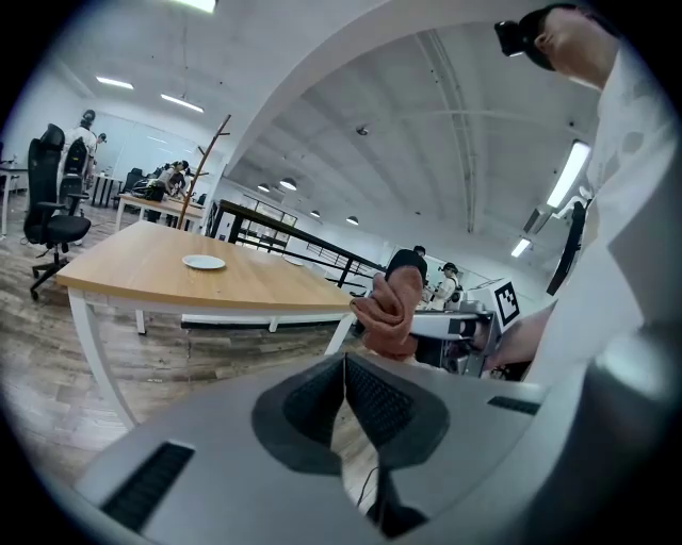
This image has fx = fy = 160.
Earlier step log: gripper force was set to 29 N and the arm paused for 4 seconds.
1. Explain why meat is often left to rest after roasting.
Resting lets the juices settle back through the meat so that fewer run out when it is cut.
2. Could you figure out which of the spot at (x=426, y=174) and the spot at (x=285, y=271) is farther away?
The farther one is the spot at (x=426, y=174).
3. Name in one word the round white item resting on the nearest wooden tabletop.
Plate
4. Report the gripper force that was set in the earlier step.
The gripper force was set to 29 N.
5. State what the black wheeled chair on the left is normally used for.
It is normally used for sitting on, such as while working at a desk.
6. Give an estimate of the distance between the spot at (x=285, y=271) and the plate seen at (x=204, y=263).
Approximately 0.43 metres.
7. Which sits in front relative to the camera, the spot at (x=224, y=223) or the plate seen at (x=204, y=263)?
The plate seen at (x=204, y=263), it seems.
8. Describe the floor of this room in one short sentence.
The floor is covered in greyish-brown wood-look planks.
